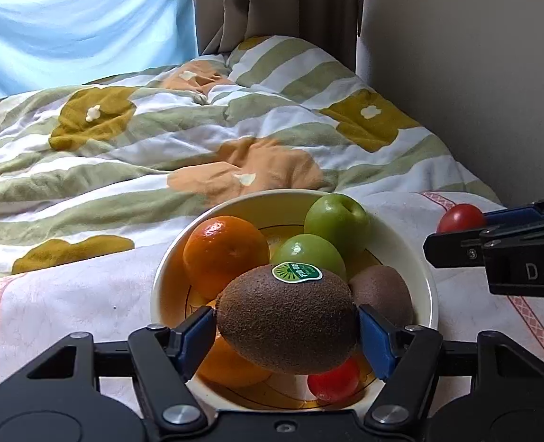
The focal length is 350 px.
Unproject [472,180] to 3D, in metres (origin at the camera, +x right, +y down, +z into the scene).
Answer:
(0.398, -0.084, 0.620)

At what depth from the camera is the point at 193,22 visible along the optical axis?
1206 mm

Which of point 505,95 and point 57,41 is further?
point 57,41

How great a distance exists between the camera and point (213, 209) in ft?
0.960

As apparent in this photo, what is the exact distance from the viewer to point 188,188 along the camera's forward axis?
623mm

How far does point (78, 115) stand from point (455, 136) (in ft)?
3.475

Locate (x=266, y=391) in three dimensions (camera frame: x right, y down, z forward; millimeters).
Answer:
(-4, 109, 208)

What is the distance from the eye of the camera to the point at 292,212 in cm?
31.3

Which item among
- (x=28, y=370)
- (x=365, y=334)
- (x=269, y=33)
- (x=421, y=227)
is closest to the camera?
(x=28, y=370)

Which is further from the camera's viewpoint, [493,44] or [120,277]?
[493,44]

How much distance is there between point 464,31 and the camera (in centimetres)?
76.0

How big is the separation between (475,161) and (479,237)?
894mm

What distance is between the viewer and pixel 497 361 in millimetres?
79

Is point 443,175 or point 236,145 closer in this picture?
point 443,175

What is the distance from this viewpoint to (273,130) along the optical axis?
0.752 meters

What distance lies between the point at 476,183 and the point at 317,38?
928mm

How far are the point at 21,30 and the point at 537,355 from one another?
168.4 centimetres

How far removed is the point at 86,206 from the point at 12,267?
19.2 centimetres

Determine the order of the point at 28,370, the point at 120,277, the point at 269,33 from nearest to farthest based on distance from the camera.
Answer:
the point at 28,370
the point at 120,277
the point at 269,33

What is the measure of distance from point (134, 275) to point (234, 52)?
102.7 centimetres

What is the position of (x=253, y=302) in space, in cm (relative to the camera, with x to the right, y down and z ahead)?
(-0.7, 3.2, 13.6)

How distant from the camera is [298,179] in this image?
659mm

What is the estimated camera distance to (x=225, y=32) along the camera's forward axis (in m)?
1.068
